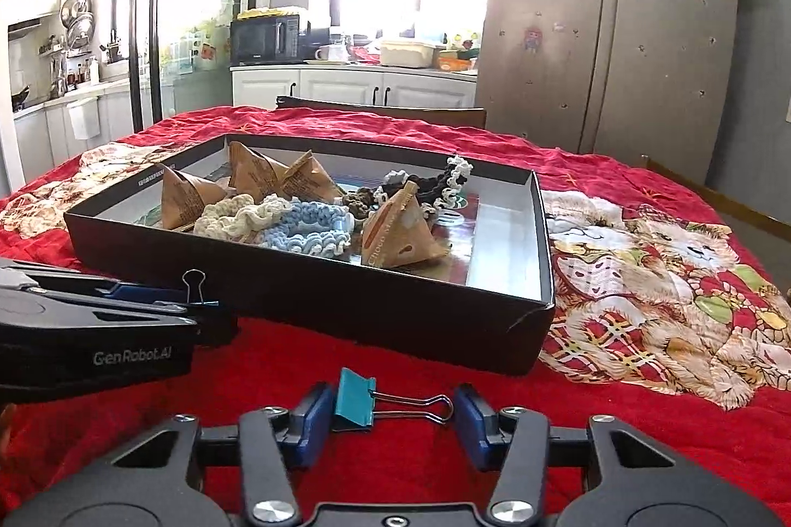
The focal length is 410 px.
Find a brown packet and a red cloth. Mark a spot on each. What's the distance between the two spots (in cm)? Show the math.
Brown packet: at (395, 237), depth ~ 22.4 cm
Red cloth: at (407, 461), depth ~ 14.4 cm
Gap across the image ~ 9.4 cm
Depth gap = 22.4 - 14.4 = 8.0 cm
Straight-line distance = sqrt(gap across the image**2 + depth gap**2) = sqrt(9.4**2 + 8.0**2) = 12.3 cm
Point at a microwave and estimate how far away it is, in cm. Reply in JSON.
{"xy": [259, 40], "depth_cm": 177.6}
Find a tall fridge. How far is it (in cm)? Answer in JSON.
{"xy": [608, 49], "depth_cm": 104.4}
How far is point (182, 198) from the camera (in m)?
0.260
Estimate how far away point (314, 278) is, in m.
0.181
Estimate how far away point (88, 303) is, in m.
0.105
